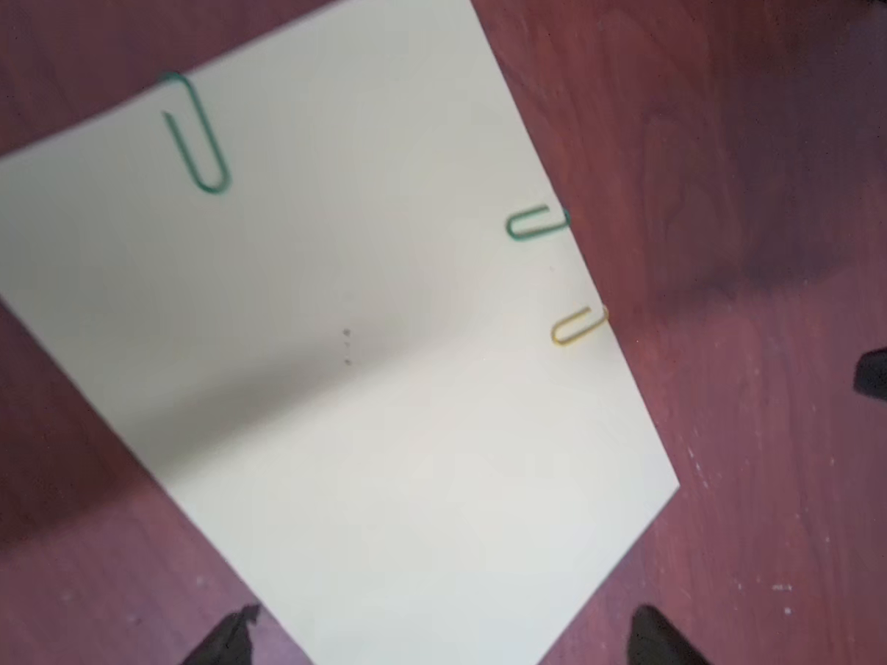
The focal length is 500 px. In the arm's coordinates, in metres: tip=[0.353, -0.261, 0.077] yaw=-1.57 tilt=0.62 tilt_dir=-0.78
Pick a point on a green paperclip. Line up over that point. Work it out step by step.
Green paperclip: pixel (208, 188)
Where the gripper would land: (353, 512)
Error right in the picture ≈ -0.038 m
Error up in the picture ≈ 0.087 m
Picture right, in the arm's axes = (cos(yaw), sin(yaw)) = (cos(-1.57), sin(-1.57)) = (0.001, -1.000)
Picture up, in the arm's axes = (-sin(yaw), cos(yaw)) = (1.000, 0.001)
Move = error right × picture right + error up × picture up = -0.038 × (0.001, -1.000) + 0.087 × (1.000, 0.001) = (0.087, 0.038) m
New position = tip + move = (0.353, -0.261) + (0.087, 0.038) = (0.440, -0.223) m
Length of the move = √(0.087² + 0.038²) = 0.095 m
Lined up to begin with (within 0.02 m)? 0.095 ≥ 0.02, so no
